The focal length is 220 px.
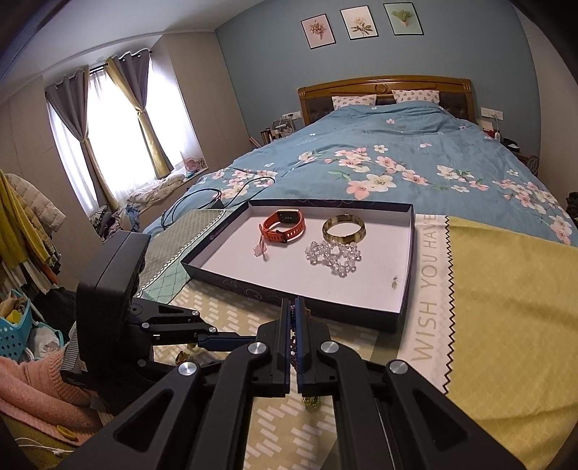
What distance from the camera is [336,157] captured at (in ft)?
2.33

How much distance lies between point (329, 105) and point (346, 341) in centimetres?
231.6

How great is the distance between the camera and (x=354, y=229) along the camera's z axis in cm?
31.3

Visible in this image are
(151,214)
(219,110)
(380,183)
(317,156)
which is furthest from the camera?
(219,110)

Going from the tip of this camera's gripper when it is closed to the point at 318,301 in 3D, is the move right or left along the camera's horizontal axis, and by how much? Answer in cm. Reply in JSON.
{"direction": "right", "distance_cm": 2.4}

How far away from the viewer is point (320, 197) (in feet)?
1.82

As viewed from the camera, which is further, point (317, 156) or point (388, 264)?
point (317, 156)

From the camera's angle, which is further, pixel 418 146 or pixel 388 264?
pixel 418 146

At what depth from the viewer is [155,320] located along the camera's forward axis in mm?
171

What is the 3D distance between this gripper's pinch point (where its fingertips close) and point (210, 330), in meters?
0.10

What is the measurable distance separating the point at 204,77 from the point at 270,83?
2.725 ft

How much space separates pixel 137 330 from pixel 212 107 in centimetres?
283.8

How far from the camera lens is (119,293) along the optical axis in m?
0.08

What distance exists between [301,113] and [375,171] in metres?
2.10

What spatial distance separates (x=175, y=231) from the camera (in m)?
0.48

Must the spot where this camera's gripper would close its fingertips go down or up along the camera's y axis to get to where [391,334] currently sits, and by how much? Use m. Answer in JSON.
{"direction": "down", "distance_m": 0.040}

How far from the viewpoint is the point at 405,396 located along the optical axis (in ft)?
0.17

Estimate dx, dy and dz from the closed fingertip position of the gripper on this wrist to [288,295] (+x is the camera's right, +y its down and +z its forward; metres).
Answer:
(-0.003, 0.006, 0.081)

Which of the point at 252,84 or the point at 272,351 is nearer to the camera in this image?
the point at 272,351

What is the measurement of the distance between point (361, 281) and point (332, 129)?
59.42 inches

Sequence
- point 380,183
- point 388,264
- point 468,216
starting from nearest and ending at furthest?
point 388,264 < point 468,216 < point 380,183

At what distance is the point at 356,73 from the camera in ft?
5.30

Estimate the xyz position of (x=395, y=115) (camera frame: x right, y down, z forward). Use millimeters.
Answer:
(829, -1062, 1370)

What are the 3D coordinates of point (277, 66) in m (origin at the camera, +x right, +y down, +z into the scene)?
(-0.150, -2.126, 1.910)

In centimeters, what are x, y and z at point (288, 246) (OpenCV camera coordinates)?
(-0.3, -0.6, 32.0)

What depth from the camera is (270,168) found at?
1056 mm

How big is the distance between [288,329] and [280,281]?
0.17 meters
